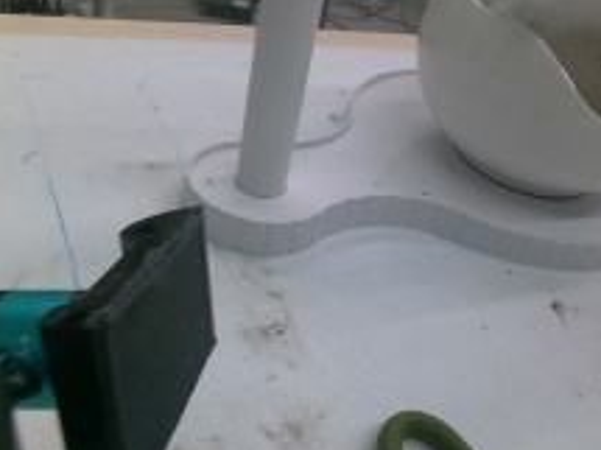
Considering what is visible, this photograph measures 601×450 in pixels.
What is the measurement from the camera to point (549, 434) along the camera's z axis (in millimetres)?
187

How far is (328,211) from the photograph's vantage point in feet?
0.806

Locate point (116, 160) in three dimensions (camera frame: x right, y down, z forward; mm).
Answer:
(-76, -27, 264)

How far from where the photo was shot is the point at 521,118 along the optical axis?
0.241 metres

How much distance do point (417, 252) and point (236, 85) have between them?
0.153 m

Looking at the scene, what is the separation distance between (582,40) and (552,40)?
0.053 ft

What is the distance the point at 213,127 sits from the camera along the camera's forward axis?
30.2 centimetres

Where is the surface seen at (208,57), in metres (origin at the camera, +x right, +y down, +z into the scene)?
(-0.053, -0.098, 0.366)

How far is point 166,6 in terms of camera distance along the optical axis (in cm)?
217.7

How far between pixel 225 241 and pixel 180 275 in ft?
0.460

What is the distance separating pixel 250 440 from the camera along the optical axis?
16.9 cm

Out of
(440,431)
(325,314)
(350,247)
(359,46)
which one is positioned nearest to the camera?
(440,431)

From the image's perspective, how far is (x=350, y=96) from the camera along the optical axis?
1.137ft

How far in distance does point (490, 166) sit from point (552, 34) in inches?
2.52

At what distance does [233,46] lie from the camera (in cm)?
38.7

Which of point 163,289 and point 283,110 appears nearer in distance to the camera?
point 163,289

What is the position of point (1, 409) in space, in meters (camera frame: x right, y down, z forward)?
(-0.030, 0.019, 0.064)

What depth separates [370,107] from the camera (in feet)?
1.076

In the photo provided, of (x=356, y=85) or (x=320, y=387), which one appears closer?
(x=320, y=387)

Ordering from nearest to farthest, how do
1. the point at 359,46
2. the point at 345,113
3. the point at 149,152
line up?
the point at 149,152
the point at 345,113
the point at 359,46

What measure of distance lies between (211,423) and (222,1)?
227.6cm

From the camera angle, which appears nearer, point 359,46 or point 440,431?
point 440,431

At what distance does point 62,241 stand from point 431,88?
0.545 ft
